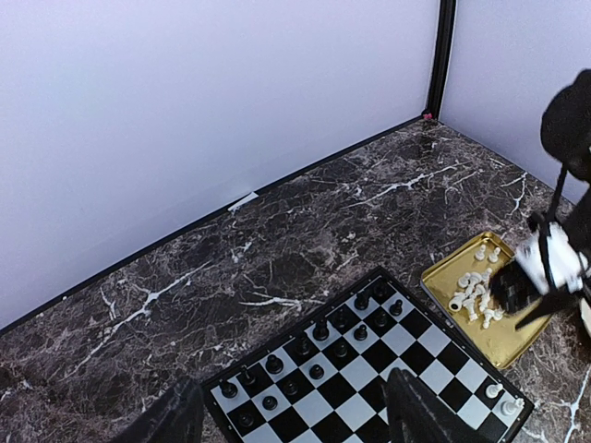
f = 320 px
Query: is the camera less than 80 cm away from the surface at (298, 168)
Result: yes
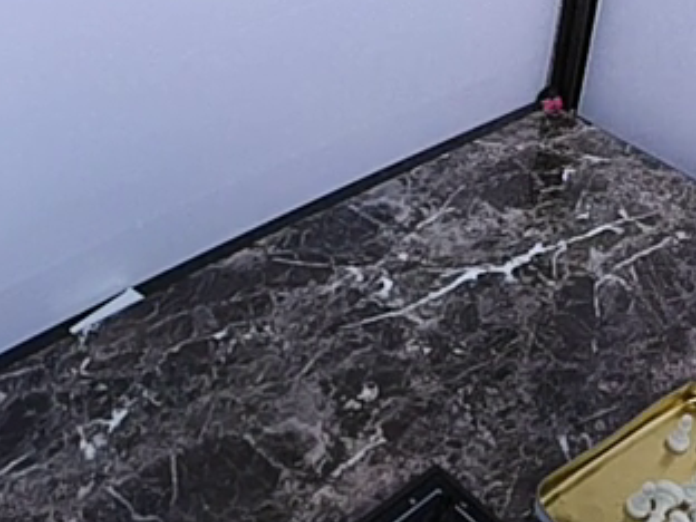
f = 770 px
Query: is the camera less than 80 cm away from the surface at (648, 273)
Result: yes
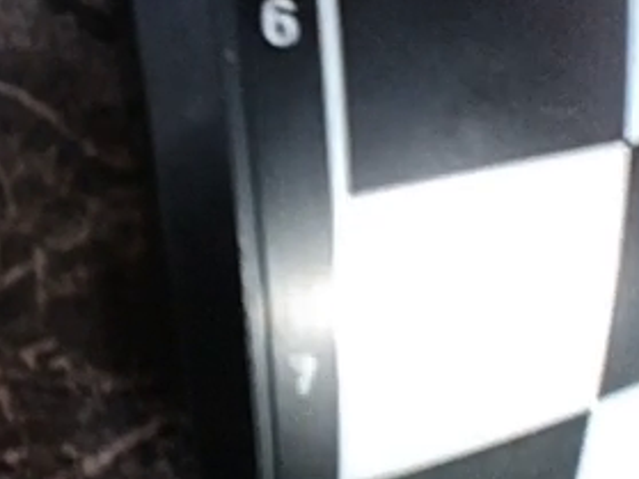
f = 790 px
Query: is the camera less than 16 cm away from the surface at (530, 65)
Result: yes
